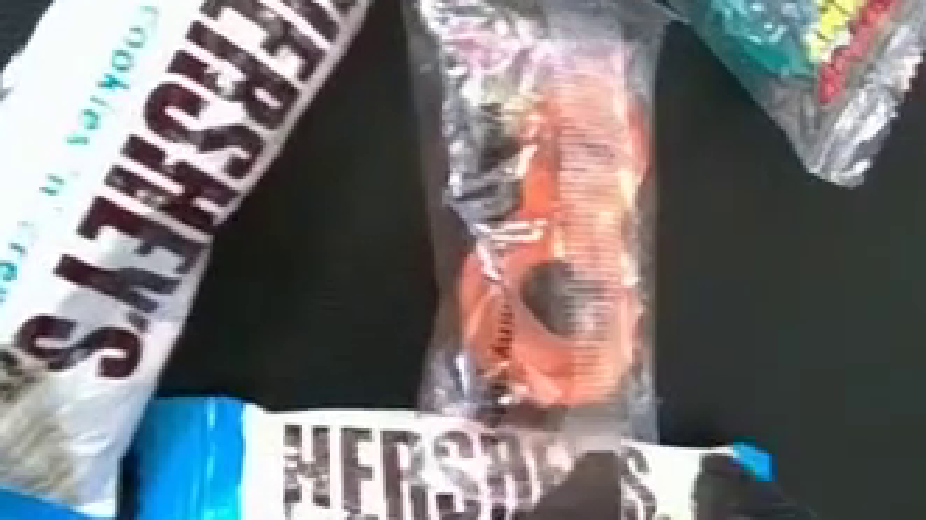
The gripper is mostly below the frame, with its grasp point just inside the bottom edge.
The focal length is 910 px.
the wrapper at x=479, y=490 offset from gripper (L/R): left 2.4 centimetres
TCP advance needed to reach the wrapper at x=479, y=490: 0.9 centimetres
